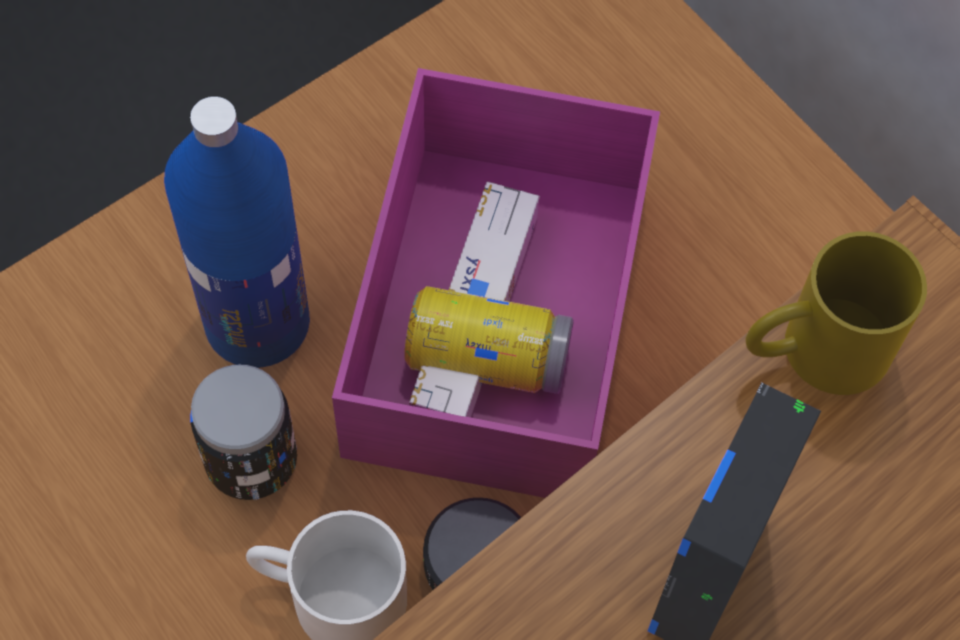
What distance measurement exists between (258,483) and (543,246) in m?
0.325

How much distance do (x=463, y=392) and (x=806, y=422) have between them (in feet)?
1.617

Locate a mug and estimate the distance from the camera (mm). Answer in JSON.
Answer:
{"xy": [859, 296], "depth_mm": 1127}

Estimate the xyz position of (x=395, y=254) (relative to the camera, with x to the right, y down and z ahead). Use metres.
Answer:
(-0.071, -0.055, 1.450)

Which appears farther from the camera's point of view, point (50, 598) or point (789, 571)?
point (50, 598)

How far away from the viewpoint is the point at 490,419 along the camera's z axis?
1404 millimetres

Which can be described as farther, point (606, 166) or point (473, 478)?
point (606, 166)

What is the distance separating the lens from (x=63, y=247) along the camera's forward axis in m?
1.469

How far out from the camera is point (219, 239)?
4.028 feet

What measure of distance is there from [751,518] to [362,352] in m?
0.529

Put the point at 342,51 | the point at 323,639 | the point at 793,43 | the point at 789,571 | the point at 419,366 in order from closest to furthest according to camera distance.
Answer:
the point at 789,571, the point at 323,639, the point at 419,366, the point at 793,43, the point at 342,51

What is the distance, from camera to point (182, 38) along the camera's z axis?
2418mm

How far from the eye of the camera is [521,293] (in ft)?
4.776

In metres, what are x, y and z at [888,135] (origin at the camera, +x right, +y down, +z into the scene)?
(0.407, -0.184, 1.727)

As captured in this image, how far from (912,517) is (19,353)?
742 mm

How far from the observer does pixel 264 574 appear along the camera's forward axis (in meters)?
1.320

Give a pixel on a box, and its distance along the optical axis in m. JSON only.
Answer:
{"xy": [733, 515], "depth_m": 0.892}

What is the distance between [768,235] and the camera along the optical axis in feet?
4.884

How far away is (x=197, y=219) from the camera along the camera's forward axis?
3.981 ft
